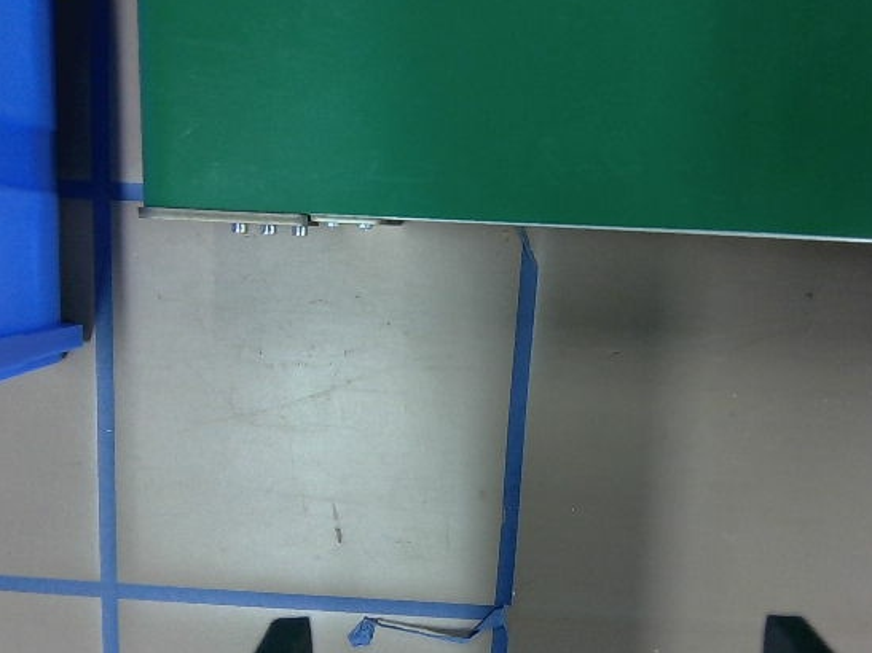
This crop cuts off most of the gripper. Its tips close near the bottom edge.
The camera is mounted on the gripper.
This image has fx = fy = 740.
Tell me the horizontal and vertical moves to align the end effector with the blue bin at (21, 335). Go 9.7 in to the left and 1.9 in up.
